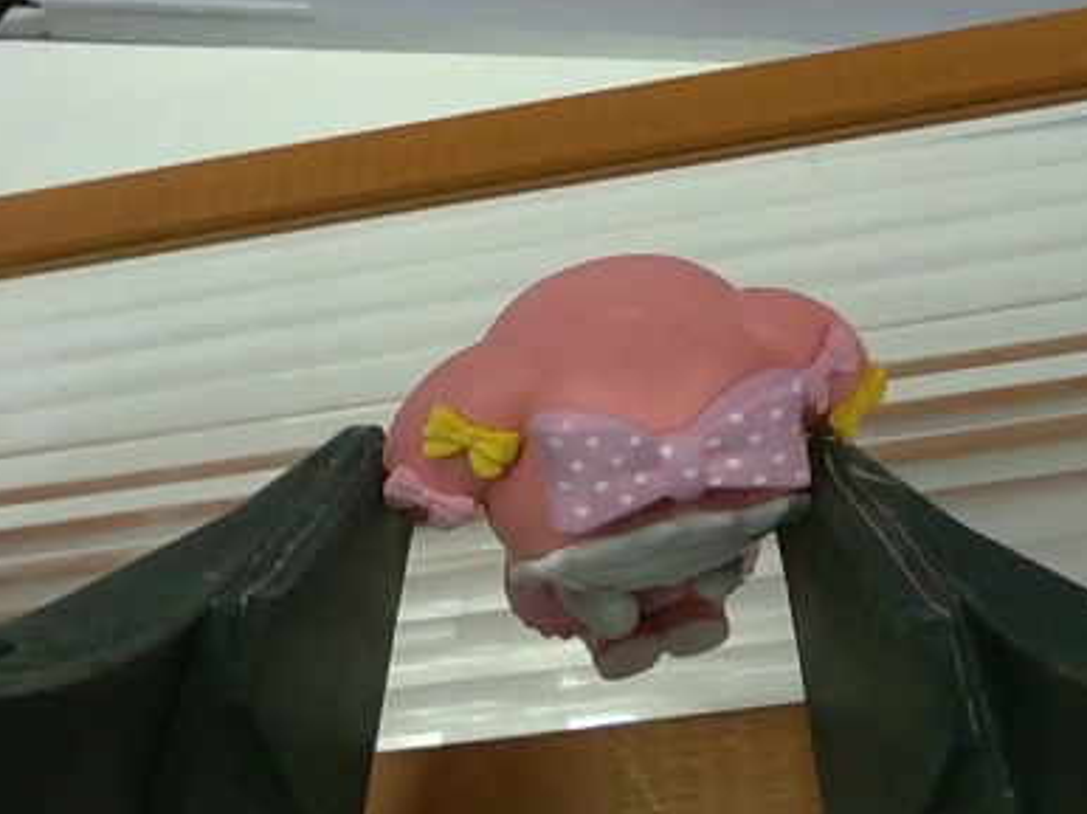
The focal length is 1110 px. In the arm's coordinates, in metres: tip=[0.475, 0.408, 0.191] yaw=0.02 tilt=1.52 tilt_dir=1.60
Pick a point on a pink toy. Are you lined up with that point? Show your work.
Pink toy: at (623, 421)
Going straight down, the gripper lands at: (580, 414)
Gap right in the picture ≈ 0.011 m
Gap up in the picture ≈ -0.019 m
Picture right, in the arm's axes = (cos(yaw), sin(yaw)) = (cos(0.02), sin(0.02)) = (1.000, 0.020)
Picture up, in the arm's axes = (-sin(yaw), cos(yaw)) = (-0.020, 1.000)
Move = gap right · picture right + gap up · picture up = 0.011 · (1.000, 0.020) + (-0.019) · (-0.020, 1.000) = (0.011, -0.019) m
Target = tip + move = (0.475, 0.408) + (0.011, -0.019) = (0.486, 0.389) m
Length of the move = √(0.011² + (-0.019)²) = 0.022 m
Lined up (within 0.02 m)? 0.022 ≥ 0.02, so no
